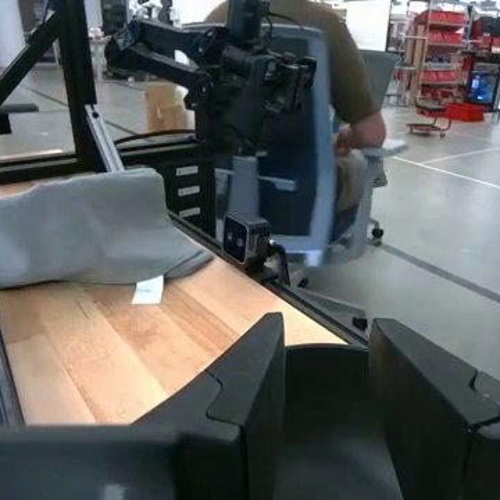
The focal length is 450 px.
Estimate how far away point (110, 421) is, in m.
0.29
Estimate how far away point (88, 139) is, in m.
0.77
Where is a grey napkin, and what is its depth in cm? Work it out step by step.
Pixel: (84, 229)
Edge pixels: (81, 176), (95, 282)
Span in pixels = sqrt((95 - 81)^2 + (282 - 176)^2) = 107 px
True span ≈ 10.1 cm
Depth = focal length * true span / span in pixels = 450 * 10.1 / 107 = 42.5 cm
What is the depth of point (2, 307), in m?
0.39
